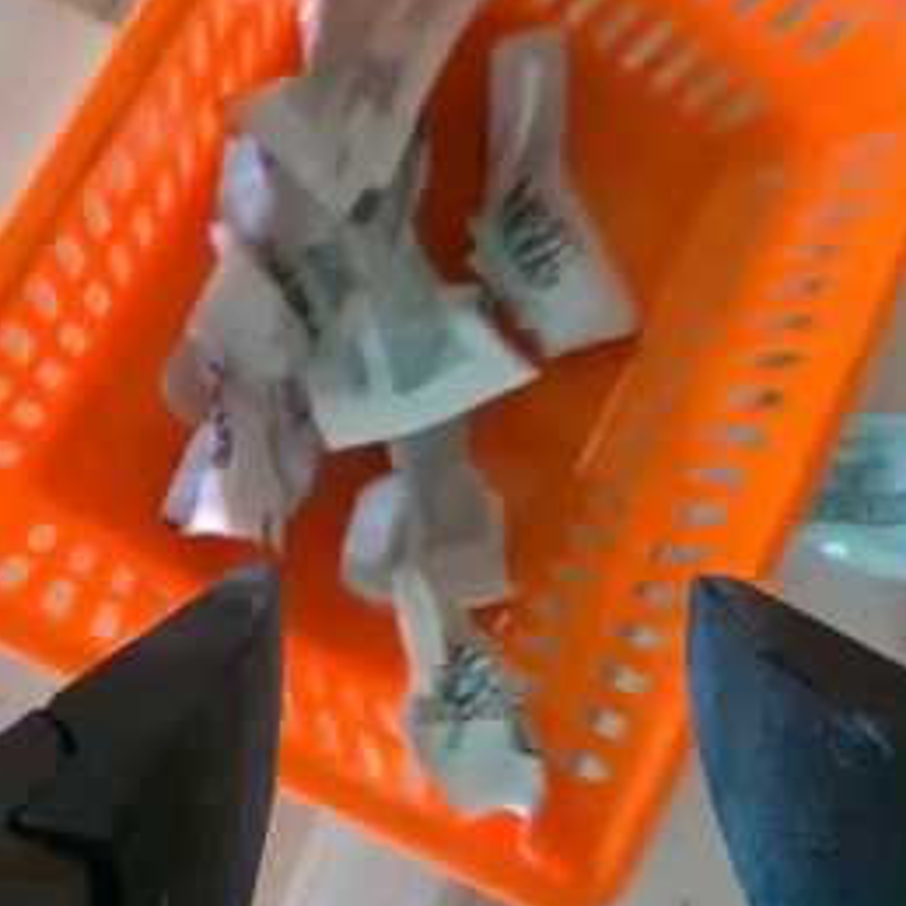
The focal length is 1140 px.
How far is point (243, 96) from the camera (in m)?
0.184
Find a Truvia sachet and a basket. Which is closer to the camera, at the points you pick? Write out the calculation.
Truvia sachet: pixel (886, 526), depth ≈ 22.8 cm
Basket: pixel (778, 64), depth ≈ 20.1 cm
Comparison: 20.1 < 22.8
Answer: basket
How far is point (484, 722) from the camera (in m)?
0.162
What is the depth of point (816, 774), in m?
0.085
